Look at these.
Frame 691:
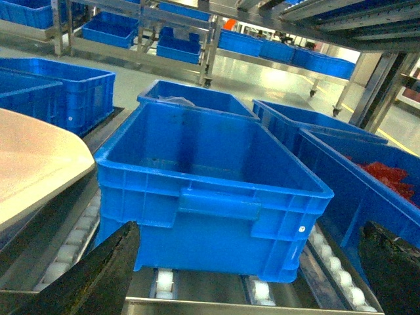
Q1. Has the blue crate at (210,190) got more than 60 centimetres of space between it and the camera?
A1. No

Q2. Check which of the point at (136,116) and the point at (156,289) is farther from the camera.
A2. The point at (136,116)

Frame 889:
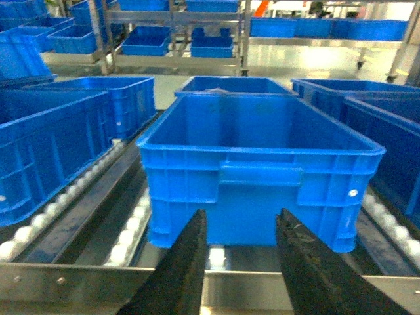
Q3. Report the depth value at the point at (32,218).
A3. Approx. 49.3 centimetres

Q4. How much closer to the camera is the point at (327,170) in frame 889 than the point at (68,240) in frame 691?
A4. 8.9 centimetres

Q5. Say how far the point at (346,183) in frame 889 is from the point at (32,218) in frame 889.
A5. Approx. 55.3 centimetres

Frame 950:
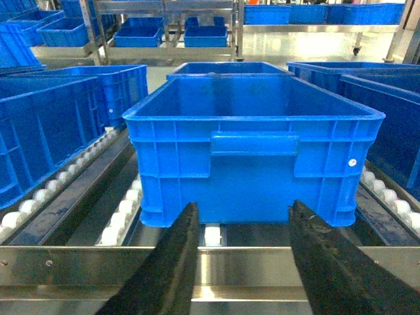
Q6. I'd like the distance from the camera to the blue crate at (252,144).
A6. Approx. 30.3 centimetres

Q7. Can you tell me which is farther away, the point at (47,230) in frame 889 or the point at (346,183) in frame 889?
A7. The point at (47,230) in frame 889

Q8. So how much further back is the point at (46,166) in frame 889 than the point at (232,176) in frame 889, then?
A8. Approx. 18.3 centimetres

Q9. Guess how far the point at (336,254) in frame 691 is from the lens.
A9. Approx. 54.0 centimetres

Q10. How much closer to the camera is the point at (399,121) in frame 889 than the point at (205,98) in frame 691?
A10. 62.6 centimetres

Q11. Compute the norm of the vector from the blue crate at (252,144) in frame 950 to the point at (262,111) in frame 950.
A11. Approx. 45.7 centimetres

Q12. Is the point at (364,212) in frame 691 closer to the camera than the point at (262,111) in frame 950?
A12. Yes

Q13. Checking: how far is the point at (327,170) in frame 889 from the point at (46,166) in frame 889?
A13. Approx. 50.5 centimetres

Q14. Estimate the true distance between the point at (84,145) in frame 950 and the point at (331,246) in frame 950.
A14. Approx. 70.6 centimetres

